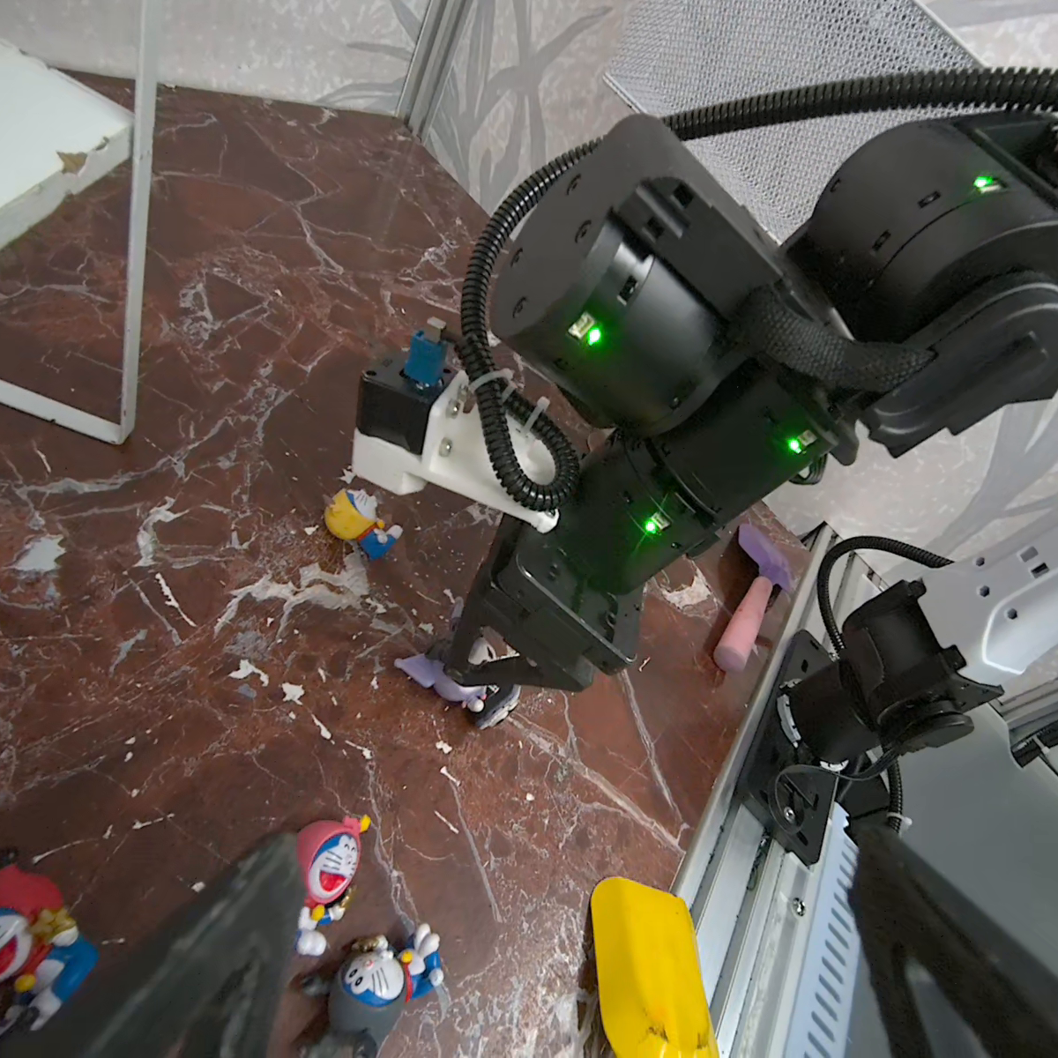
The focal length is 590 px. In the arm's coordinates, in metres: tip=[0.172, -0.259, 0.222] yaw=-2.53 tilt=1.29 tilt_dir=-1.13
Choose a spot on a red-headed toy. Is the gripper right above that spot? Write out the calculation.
Red-headed toy: at (329, 843)
Going straight down, the gripper lands at: (281, 1036)
Offset right in the image ≈ -0.005 m (as if seen from straight overhead; perspective puts the point's pixel right of the landing spot)
Offset up in the image ≈ 0.055 m
Image right, in the arm's axes = (cos(yaw), sin(yaw)) = (cos(-2.53), sin(-2.53)) = (-0.819, -0.574)
Image up, in the arm's axes = (-sin(yaw), cos(yaw)) = (0.574, -0.819)
Move = offset right × image right + offset up × image up = -0.005 × (-0.819, -0.574) + 0.055 × (0.574, -0.819) = (0.036, -0.042) m
Goal = tip + move = (0.172, -0.259) + (0.036, -0.042) = (0.208, -0.301) m
Distance to move = √(0.036² + (-0.042)²) = 0.055 m
Lined up (within 0.02 m)? 0.055 ≥ 0.02, so no
